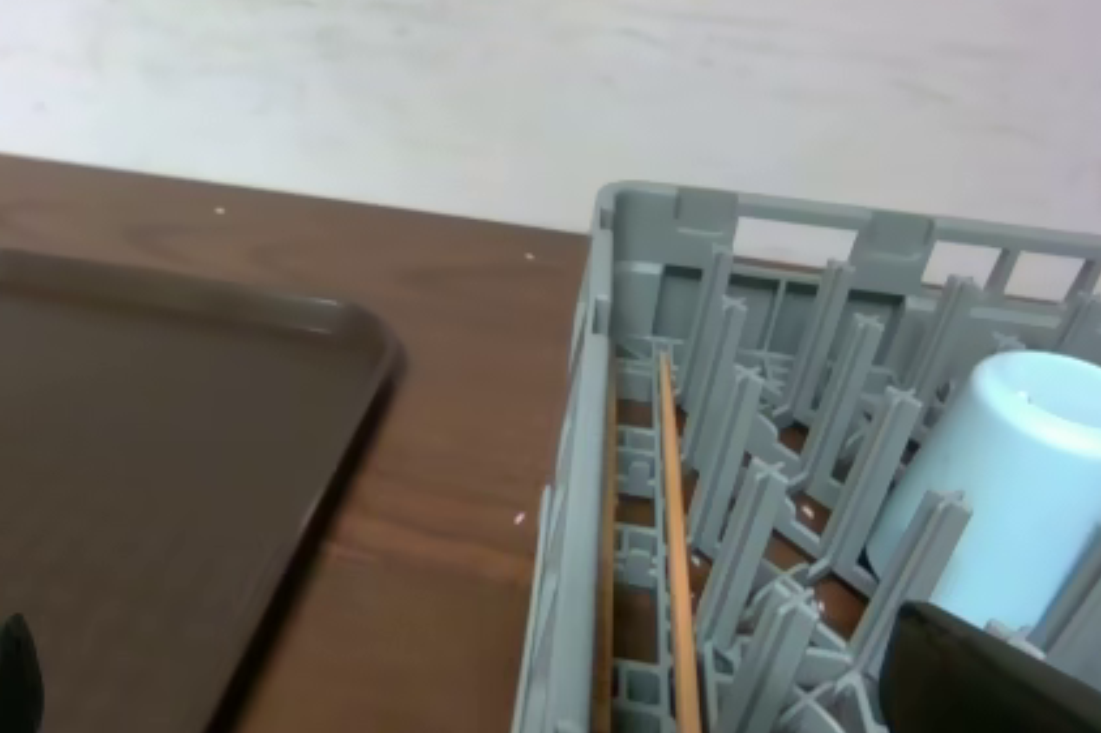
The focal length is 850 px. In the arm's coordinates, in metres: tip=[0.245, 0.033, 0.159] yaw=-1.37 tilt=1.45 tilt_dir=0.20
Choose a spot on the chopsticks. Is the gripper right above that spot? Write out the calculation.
Chopsticks: at (677, 556)
Going straight down, the gripper lands: below the picture
Error right in the picture ~ 0.088 m
Error up in the picture ~ 0.174 m
Picture right, in the arm's axes = (cos(yaw), sin(yaw)) = (cos(-1.37), sin(-1.37)) = (0.199, -0.980)
Picture up, in the arm's axes = (-sin(yaw), cos(yaw)) = (0.980, 0.199)
Move = error right * picture right + error up * picture up = 0.088 * (0.199, -0.980) + 0.174 * (0.980, 0.199) = (0.188, -0.052) m
Target = tip + move = (0.245, 0.033) + (0.188, -0.052) = (0.433, -0.019) m
Distance to move = sqrt(0.188**2 + (-0.052)**2) = 0.195 m
Lined up (within 0.02 m)? 0.195 >= 0.02, so no
